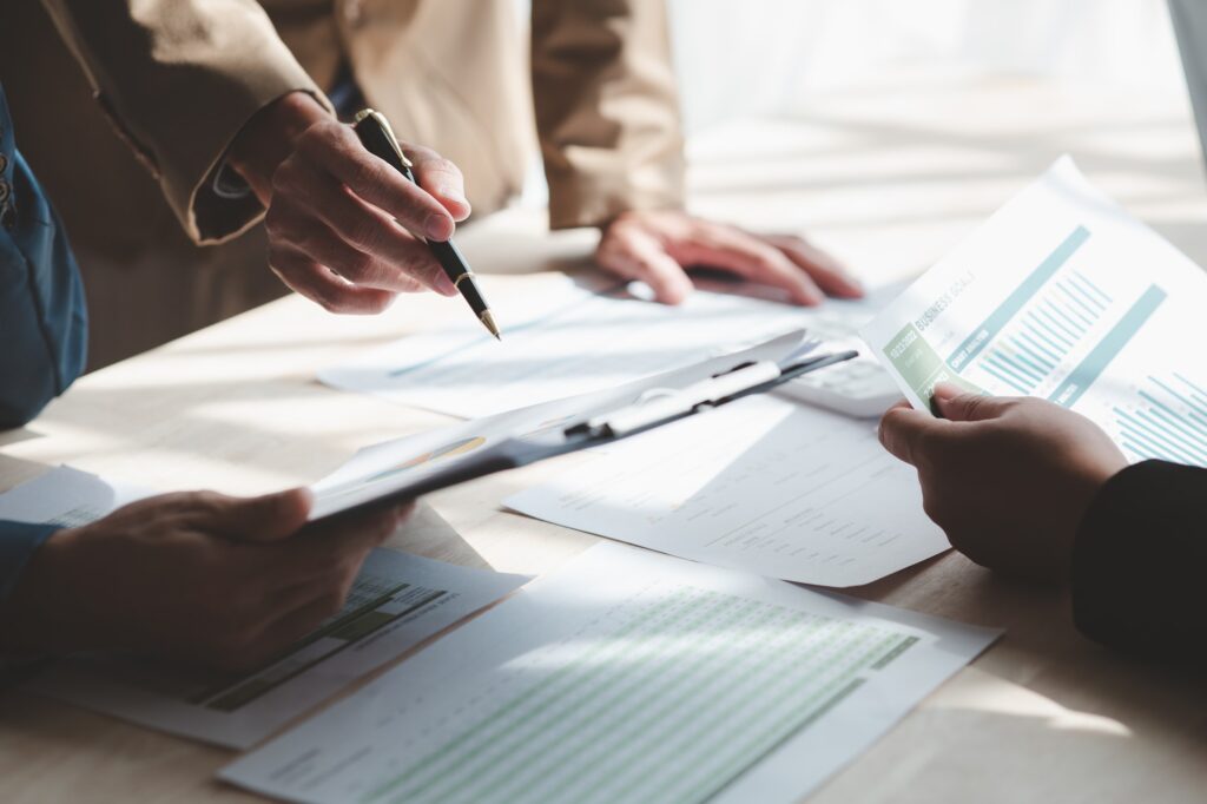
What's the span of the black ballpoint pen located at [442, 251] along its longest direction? Looks like 0.149 m.
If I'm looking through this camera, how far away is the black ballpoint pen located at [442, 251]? About 1.108 m from the camera.
